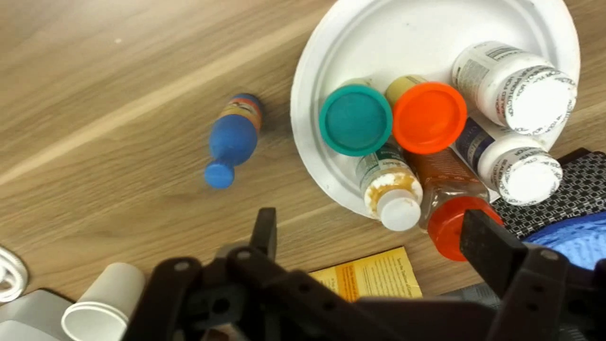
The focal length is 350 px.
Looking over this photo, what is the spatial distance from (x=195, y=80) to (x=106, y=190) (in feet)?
0.484

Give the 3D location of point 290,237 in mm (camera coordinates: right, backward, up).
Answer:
(-15, -363, -68)

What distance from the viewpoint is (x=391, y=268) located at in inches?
13.65

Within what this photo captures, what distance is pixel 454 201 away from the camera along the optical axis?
0.228 meters

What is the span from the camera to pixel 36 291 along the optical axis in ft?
1.294

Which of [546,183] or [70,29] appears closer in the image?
[546,183]

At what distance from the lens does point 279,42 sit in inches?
10.54

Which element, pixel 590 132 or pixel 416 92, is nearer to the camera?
pixel 416 92

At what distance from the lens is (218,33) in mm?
265

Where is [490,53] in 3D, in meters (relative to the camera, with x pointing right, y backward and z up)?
(0.126, -0.236, 0.081)

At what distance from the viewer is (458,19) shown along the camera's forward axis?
258mm

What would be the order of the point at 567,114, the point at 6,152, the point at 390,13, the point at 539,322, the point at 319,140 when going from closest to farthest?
the point at 539,322
the point at 567,114
the point at 390,13
the point at 319,140
the point at 6,152

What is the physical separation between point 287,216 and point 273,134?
90 millimetres

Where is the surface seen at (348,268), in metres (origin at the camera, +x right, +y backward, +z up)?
(0.046, -0.366, -0.101)

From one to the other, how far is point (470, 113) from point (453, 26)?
7.0 cm

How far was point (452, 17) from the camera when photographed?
25.7 cm

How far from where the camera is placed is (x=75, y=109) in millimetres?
295

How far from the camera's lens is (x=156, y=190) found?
0.334 metres

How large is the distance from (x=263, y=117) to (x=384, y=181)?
11.9cm

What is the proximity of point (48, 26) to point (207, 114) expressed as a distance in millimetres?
131

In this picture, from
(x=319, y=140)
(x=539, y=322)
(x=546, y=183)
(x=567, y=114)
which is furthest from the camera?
(x=319, y=140)

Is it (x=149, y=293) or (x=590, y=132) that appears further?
(x=590, y=132)

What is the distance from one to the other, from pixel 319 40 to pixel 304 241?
203mm
